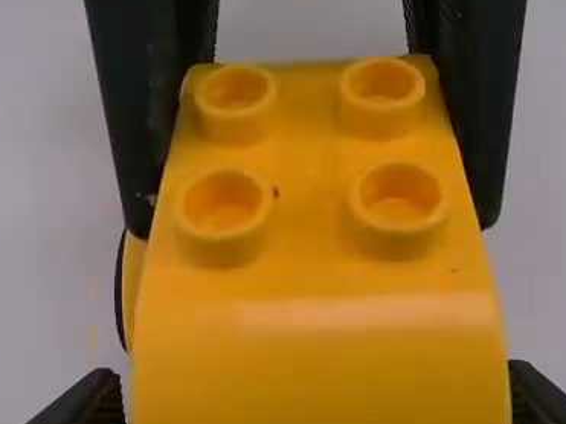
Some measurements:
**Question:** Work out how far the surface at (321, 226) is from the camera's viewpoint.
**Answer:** ~2.3 in

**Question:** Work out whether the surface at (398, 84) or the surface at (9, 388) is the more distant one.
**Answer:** the surface at (9, 388)

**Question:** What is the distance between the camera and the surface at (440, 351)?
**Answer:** ~2.1 in

